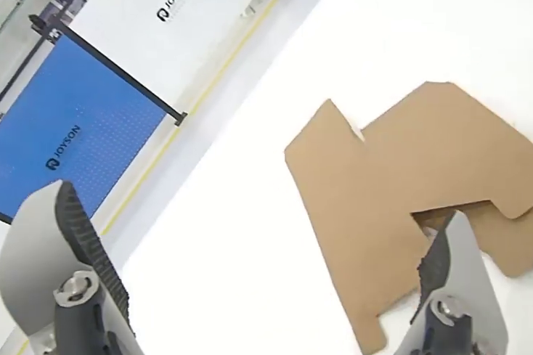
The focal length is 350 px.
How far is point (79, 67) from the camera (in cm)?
245.8
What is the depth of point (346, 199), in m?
0.293
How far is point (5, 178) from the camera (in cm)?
247.8
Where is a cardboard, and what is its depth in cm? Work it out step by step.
Location: (438, 152)
Endpoints: (319, 244), (522, 135)
Span in the image = √((522 - 319)² + (244 - 135)²) = 230 px
True span ≈ 15.9 cm
Depth = focal length × true span / span in the image = 350 × 15.9 / 230 = 24.2 cm
